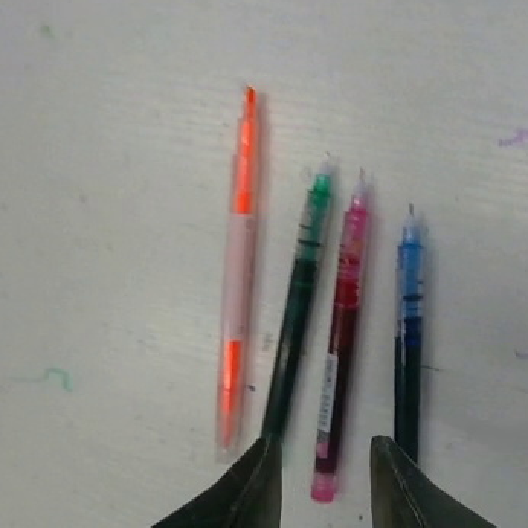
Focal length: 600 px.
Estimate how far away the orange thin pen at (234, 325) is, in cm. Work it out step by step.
Physical span: about 14.4 cm
Opposite edges: (225, 461), (252, 88)
Span in pixels = sqrt((252 - 225)^2 + (461 - 88)^2) = 374 px
Depth = focal length * physical span / span in pixels = 600 * 14.4 / 374 = 23.1 cm
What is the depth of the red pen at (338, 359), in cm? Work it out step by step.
Physical span: about 12.3 cm
Opposite edges: (322, 501), (361, 174)
Span in pixels = sqrt((361 - 322)^2 + (501 - 174)^2) = 329 px
Depth = focal length * physical span / span in pixels = 600 * 12.3 / 329 = 22.4 cm
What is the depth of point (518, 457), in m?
0.21
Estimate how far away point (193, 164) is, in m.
0.23
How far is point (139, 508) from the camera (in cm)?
26.7
